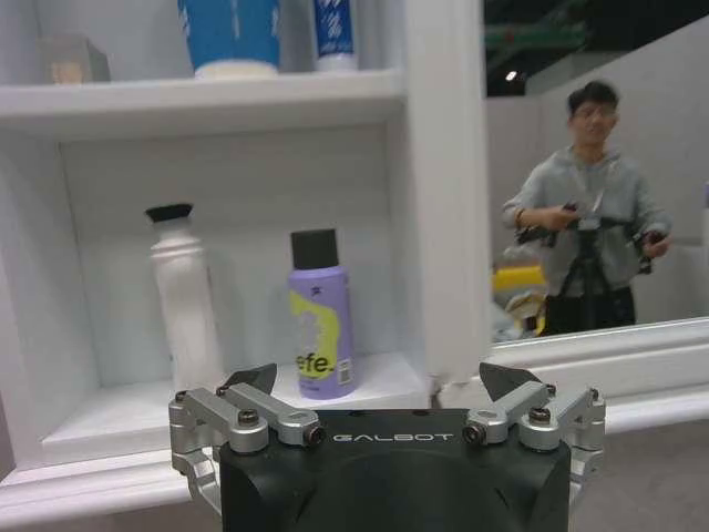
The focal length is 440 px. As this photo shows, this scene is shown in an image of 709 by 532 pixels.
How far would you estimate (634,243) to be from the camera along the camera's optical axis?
1.530 meters

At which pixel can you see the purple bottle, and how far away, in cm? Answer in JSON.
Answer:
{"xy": [320, 314], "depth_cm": 30.7}

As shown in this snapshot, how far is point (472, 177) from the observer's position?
282 mm

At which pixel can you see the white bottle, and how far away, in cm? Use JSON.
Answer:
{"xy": [183, 294], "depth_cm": 31.0}

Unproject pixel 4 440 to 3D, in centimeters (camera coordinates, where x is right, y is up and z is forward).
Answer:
(-29.1, -14.0, 35.8)

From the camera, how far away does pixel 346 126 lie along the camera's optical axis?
1.225 ft

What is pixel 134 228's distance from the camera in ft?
1.200

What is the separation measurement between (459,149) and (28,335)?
30.8cm

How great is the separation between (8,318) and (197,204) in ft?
0.509

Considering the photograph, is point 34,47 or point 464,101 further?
point 34,47

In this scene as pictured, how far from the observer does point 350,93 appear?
11.19 inches

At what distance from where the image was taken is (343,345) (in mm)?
316

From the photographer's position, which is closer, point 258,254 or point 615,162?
point 258,254

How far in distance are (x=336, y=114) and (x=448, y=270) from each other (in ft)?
0.475

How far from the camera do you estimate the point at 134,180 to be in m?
0.361

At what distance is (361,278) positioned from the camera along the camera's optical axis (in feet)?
1.290

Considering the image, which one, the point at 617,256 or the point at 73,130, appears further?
the point at 617,256

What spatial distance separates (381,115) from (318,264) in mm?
131

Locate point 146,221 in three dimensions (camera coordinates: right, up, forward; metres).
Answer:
(-0.177, 0.042, 0.366)
